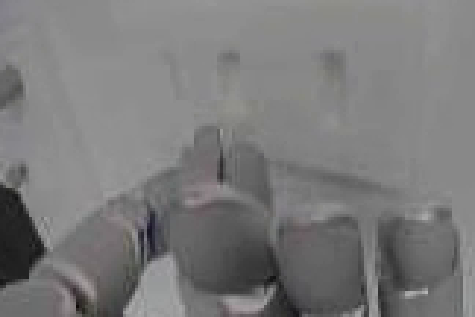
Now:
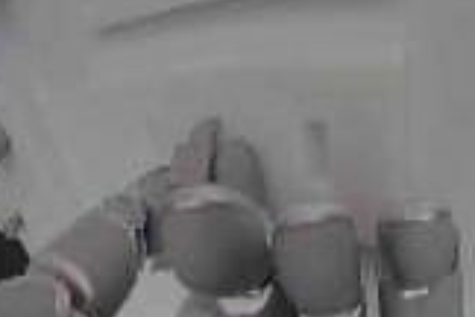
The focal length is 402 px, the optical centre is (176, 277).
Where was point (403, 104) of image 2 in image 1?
[417, 41]
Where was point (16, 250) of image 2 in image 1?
[16, 205]
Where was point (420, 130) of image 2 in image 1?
[433, 72]
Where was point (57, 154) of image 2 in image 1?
[68, 95]
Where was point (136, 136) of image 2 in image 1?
[151, 73]
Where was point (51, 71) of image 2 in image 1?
[70, 9]
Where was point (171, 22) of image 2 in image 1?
out of view
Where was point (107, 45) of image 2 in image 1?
out of view
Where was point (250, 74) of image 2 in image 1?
[271, 7]
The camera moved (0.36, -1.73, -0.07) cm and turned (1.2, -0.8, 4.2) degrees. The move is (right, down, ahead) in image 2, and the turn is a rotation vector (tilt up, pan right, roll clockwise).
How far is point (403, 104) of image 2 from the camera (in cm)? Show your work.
Same point in image 1: (417, 41)
Lens distortion: too large to triangulate
Estimated depth ≈ 8.9 cm
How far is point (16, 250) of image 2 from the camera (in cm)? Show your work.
Same point in image 1: (16, 205)
Lens distortion: too large to triangulate
Estimated depth ≈ 41.4 cm
